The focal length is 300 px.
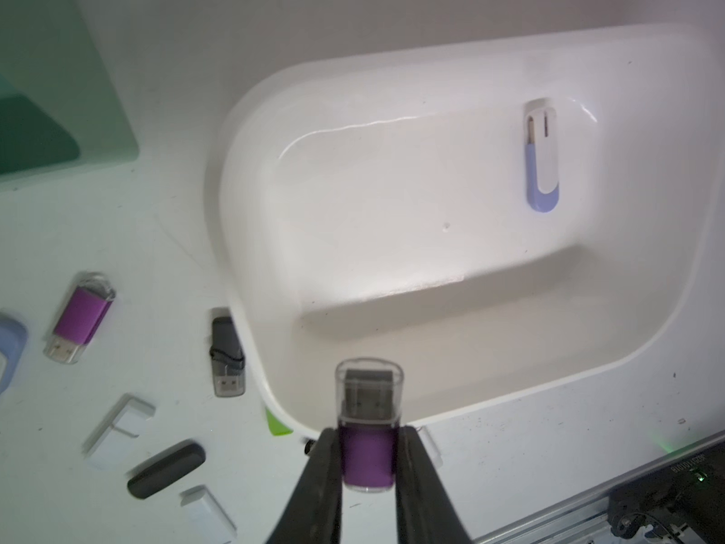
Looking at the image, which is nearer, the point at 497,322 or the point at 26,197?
the point at 26,197

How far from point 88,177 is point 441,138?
0.190 metres

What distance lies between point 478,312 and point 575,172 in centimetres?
11.2

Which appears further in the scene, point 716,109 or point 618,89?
point 618,89

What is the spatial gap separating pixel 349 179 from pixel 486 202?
0.302 feet

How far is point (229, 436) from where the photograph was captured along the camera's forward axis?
0.751 feet

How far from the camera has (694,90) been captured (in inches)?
5.68

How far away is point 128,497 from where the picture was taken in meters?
0.232

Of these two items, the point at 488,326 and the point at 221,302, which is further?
the point at 488,326

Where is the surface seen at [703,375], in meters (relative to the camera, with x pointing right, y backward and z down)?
(0.357, -0.303, 0.101)

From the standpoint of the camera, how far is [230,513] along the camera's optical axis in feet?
0.835

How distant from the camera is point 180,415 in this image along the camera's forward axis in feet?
0.709

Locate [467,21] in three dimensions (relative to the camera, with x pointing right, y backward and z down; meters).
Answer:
(0.058, -0.163, -0.128)

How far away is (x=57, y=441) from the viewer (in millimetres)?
207

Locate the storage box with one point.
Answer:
[234, 188]

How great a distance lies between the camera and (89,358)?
0.193 metres

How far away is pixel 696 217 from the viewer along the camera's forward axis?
0.162 meters

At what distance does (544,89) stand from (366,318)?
175 millimetres
